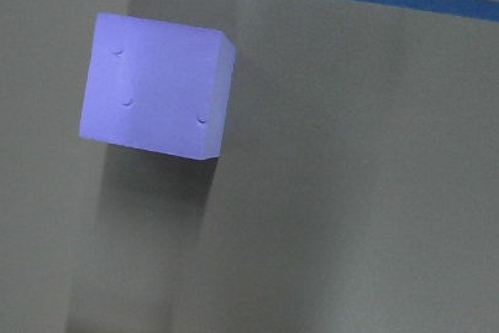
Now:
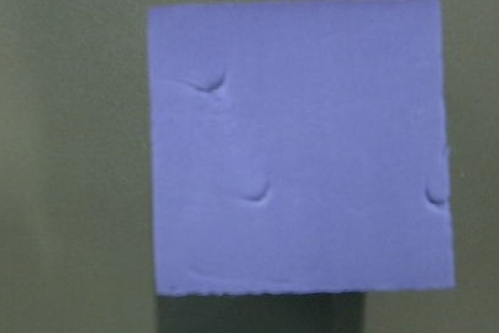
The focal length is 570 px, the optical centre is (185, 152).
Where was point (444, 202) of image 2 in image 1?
[204, 122]
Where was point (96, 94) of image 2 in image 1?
hidden
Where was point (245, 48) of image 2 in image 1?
[135, 38]
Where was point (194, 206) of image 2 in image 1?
[100, 102]
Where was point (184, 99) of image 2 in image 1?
[105, 55]
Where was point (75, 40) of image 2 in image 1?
hidden
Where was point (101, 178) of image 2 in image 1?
hidden
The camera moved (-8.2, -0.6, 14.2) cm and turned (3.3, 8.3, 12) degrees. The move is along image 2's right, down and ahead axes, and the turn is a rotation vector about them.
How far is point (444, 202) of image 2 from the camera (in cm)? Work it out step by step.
In image 1: (204, 122)
Lens distortion: small
Corrected for the turn = (204, 122) rotated by (-3.3, -8.3, -12) degrees = (119, 160)
Shift in x = 119 - 444 = -325 px
Pixels from centre = 119 - 185 = -66 px
Depth = (focal length · move right - pixels from centre · move ahead) / shift = (570 · (-8.2) - (-66) · 14.2) / (-325) = (-4674 - (-937.2)) / (-325) = -3736.8 / (-325) = 11.5 cm
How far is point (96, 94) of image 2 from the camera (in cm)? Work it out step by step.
In image 1: hidden, so can't triangulate
Estimated depth ≈ 17.8 cm
